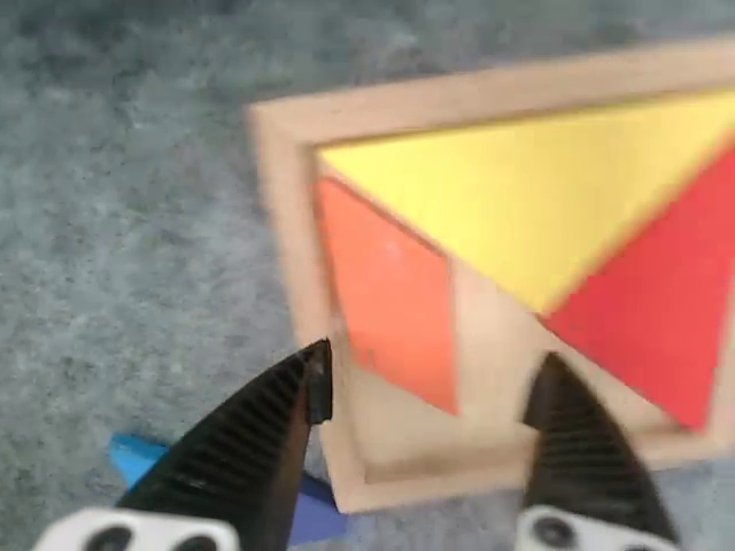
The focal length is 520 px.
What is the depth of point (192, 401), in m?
0.148
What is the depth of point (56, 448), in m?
0.150
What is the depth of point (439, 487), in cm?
15.8
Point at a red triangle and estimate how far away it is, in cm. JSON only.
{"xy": [644, 316], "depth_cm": 13.7}
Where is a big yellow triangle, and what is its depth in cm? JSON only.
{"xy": [534, 198], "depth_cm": 12.4}
